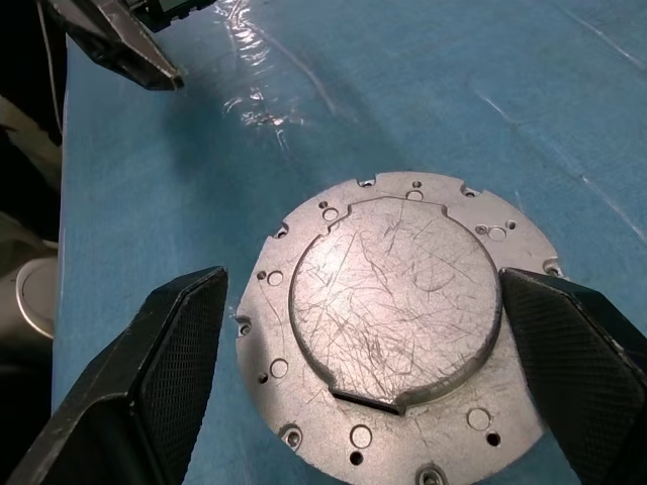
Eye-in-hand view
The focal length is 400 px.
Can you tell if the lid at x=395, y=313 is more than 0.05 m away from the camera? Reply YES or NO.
YES
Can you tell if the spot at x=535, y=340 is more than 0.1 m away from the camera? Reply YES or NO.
NO
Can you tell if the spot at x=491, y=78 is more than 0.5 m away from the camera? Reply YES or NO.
NO
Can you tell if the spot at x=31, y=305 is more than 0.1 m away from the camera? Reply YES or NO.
YES
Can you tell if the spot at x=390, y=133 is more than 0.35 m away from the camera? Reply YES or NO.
NO
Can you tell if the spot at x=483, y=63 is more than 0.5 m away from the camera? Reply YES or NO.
NO
